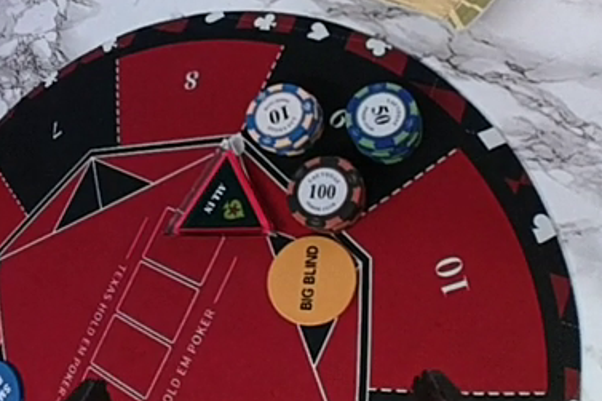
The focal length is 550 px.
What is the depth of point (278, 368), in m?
0.269
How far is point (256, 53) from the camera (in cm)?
37.0
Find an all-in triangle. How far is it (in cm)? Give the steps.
Location: (222, 206)
Endpoints: (221, 152), (221, 234)
Apparent size = 234 − 152 = 82 px
Actual size ≈ 5.1 cm
Distance = focal length × actual size / apparent size = 550 × 5.1 / 82 = 34.2 cm
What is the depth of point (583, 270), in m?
0.238
